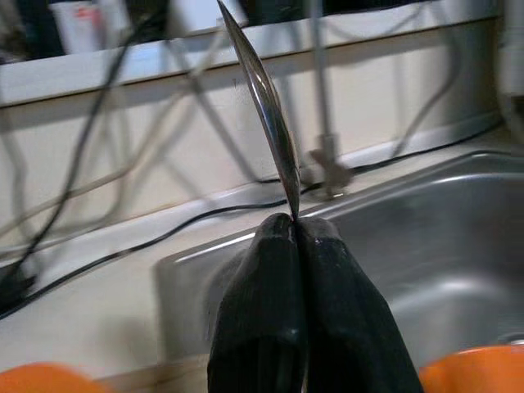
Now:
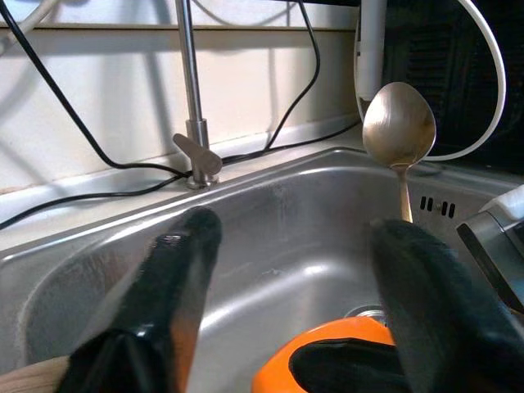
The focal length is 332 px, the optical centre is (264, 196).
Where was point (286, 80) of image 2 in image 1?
[414, 85]
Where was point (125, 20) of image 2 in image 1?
[263, 52]
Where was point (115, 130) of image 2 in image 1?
[254, 149]
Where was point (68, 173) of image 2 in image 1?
[217, 189]
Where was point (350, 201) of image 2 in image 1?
[497, 212]
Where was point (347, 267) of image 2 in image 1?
[493, 286]
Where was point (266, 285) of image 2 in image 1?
[398, 299]
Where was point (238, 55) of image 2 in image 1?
[364, 66]
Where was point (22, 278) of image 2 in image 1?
[192, 278]
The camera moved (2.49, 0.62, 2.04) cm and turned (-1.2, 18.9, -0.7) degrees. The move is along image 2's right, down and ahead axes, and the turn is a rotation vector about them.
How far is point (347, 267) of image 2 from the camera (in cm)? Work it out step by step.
In image 1: (493, 286)
Lens distortion: small
Without the rotation = (493, 286) rotated by (1.2, -18.9, 0.7) degrees = (356, 268)
Disparity in x = 356 - 347 = 9 px, too small to triangulate
Depth ~ 56.3 cm
